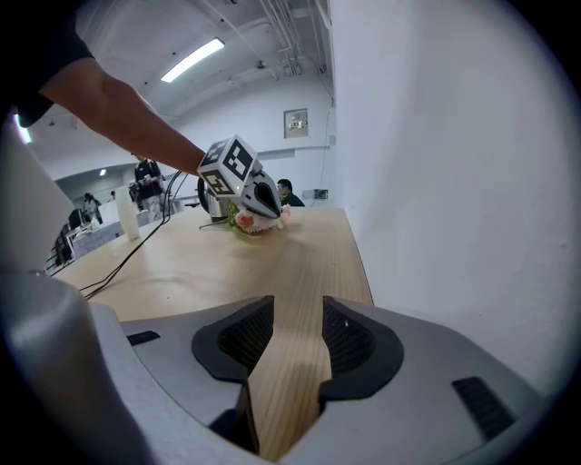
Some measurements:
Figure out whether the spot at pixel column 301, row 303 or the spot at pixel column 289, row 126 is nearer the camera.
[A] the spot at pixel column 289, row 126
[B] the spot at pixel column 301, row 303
B
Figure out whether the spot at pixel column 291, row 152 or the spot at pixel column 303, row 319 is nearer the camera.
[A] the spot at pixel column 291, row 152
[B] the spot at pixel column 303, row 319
B
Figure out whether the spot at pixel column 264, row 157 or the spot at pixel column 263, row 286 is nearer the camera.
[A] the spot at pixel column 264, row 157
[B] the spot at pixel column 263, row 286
B
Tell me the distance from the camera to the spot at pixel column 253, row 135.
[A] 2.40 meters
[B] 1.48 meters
A
